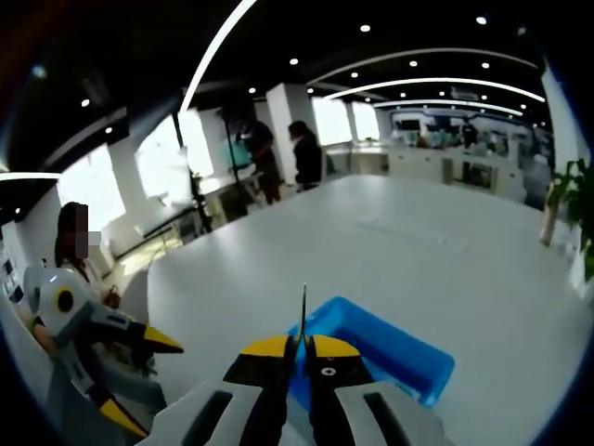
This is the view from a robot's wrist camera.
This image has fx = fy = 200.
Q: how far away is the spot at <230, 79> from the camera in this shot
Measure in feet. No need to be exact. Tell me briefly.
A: Somewhere near 8 feet.
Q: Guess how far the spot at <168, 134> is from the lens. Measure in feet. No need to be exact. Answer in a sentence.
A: Its depth is about 9 feet.
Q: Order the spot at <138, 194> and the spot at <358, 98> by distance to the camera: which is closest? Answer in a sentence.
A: The spot at <138, 194> is closest.
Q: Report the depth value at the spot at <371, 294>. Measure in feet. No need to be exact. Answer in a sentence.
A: The camera is 1 foot from the spot at <371, 294>.
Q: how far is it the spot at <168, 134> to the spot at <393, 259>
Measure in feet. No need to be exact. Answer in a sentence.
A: It comes to 14 feet.
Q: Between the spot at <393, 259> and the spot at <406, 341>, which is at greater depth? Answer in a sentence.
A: The spot at <393, 259> is further away.
